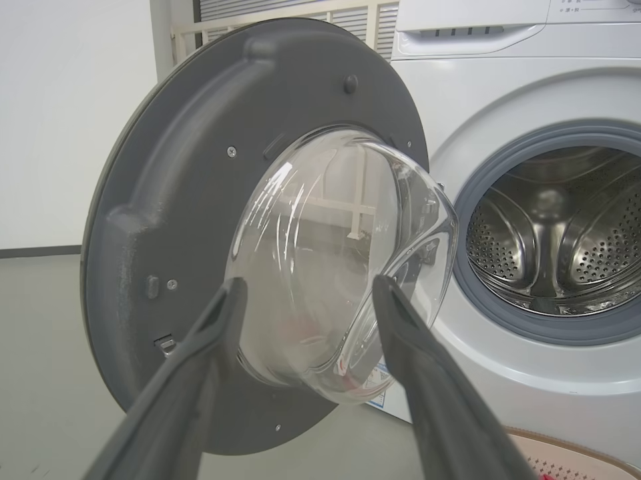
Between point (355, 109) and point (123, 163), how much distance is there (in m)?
0.193

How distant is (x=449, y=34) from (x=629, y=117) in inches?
10.01

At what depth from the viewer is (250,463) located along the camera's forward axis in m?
0.576

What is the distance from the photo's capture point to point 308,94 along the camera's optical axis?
25.5 cm

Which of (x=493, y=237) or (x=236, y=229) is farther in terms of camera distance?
(x=493, y=237)

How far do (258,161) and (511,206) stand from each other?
79.7 centimetres

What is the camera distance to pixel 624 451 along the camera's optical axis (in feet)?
1.583

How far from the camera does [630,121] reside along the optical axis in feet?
1.354

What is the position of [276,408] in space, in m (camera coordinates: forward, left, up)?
(0.282, 0.039, -0.151)

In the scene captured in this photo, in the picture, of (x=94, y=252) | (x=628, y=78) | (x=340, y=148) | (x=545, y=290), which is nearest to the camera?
(x=94, y=252)

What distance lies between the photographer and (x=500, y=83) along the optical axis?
453 millimetres

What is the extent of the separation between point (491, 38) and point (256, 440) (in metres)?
0.551

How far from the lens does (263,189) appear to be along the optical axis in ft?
0.777

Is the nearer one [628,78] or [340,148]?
[340,148]

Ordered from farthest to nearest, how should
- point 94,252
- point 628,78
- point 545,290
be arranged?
point 545,290 > point 628,78 > point 94,252

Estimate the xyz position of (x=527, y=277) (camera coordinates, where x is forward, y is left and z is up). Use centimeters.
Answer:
(81.9, -51.9, -9.4)

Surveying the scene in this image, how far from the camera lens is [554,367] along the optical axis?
0.534 m

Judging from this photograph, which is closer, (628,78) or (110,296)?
(110,296)

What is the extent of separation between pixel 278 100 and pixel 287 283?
13.5cm

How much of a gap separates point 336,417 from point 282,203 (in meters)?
0.617

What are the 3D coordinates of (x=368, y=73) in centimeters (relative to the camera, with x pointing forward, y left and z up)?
(30.1, -4.4, 15.1)

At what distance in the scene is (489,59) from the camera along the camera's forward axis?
1.459 feet

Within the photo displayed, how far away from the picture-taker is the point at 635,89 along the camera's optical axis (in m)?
0.400
